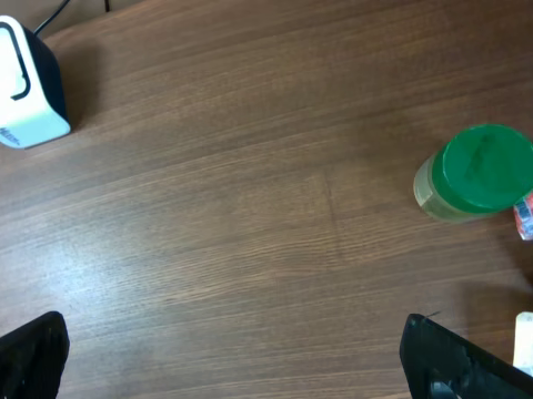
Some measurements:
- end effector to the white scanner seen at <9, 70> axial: 34.2 cm
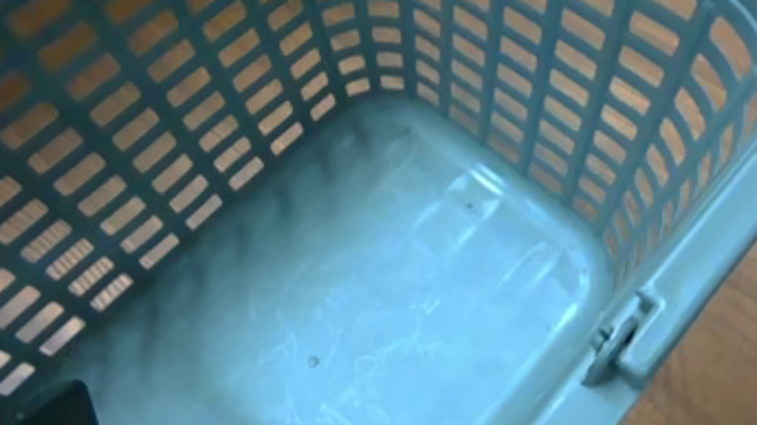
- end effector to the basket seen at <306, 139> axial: 38.5 cm
